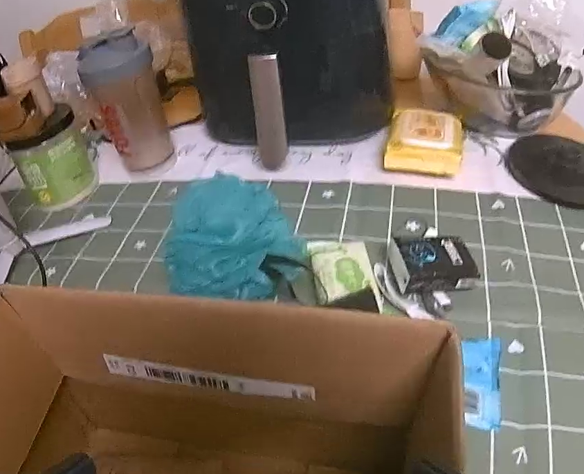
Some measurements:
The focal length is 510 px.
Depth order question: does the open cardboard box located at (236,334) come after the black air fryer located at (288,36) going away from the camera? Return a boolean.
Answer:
false
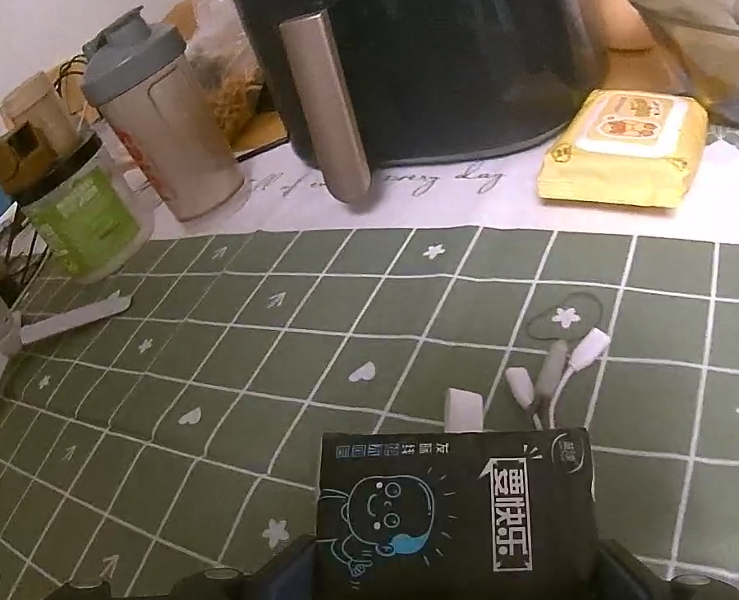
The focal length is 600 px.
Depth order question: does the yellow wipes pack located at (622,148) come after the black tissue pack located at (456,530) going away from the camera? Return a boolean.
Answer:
true
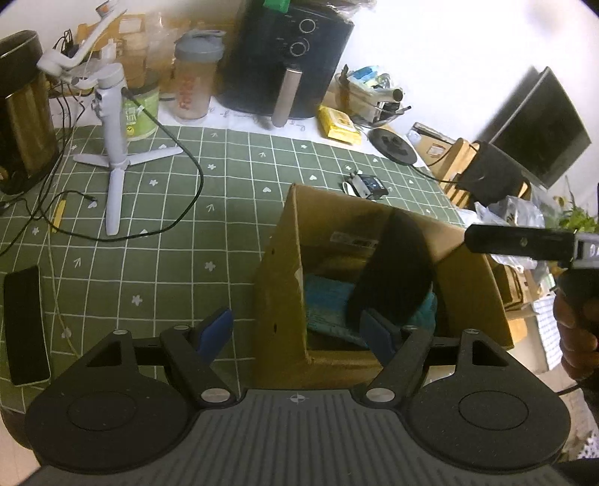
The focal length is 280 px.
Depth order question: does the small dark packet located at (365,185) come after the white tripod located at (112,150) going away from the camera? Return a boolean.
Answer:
true
